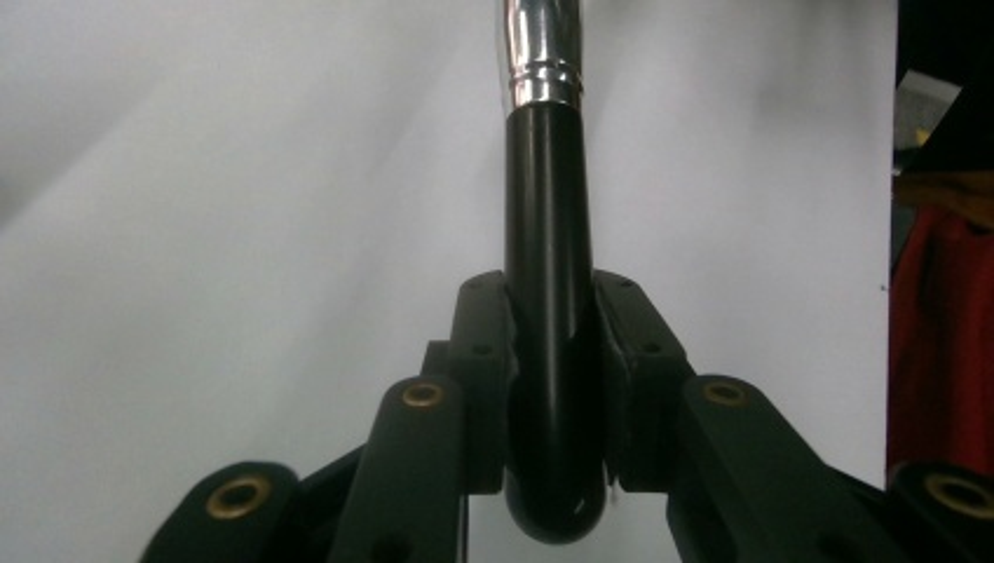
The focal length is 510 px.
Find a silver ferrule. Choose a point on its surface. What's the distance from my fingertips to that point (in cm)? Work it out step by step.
Where the fingertips would meet: pixel (541, 315), depth: about 11.4 cm
Silver ferrule: pixel (540, 41), depth: about 10.5 cm
Ahead = object depth - fingertip depth = 10.5 - 11.4 = -0.9 cm
Right of the fingertips: about -0.1 cm
Down from the fingertips: about -5.7 cm
Total distance = sqrt(ahead^2 + right^2 + down^2) = sqrt((-0.9)^2 + (-0.1)^2 + (-5.7)^2) = 5.8 cm
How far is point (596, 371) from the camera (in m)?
0.09
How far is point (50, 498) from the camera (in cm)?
12.4
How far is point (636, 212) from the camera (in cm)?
19.3
